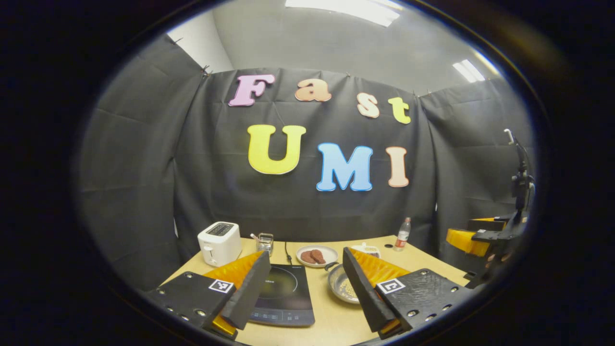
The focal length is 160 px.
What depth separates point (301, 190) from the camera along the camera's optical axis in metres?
0.896

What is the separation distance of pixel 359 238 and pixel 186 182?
1.262 meters

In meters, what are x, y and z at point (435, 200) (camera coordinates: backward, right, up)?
(-1.005, 1.160, -0.252)

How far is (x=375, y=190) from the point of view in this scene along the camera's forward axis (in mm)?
947

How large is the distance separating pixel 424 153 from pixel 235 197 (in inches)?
58.01

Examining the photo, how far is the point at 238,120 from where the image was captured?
860 mm

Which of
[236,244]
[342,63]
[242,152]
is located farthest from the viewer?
[342,63]

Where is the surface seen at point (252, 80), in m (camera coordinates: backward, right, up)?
(-0.874, -0.398, 0.795)

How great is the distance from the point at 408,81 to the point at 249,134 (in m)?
2.660

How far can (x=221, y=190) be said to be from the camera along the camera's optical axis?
0.849m

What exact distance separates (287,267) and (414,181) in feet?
3.596

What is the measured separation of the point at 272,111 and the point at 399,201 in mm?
1129

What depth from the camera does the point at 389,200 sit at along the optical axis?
95.9 cm

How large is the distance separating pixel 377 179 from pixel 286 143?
2.135 ft

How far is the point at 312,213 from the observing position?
0.903 m

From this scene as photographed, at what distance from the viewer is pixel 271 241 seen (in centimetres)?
71.5

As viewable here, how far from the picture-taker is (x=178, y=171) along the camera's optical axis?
2.608 feet

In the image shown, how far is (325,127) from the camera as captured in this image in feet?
3.016

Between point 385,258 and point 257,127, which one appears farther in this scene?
point 257,127

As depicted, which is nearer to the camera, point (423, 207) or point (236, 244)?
point (236, 244)

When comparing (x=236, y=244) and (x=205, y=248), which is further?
(x=236, y=244)

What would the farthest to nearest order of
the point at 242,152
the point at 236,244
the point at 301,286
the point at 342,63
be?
1. the point at 342,63
2. the point at 242,152
3. the point at 236,244
4. the point at 301,286

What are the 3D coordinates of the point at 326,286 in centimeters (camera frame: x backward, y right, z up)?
(-45.6, 7.9, -49.6)
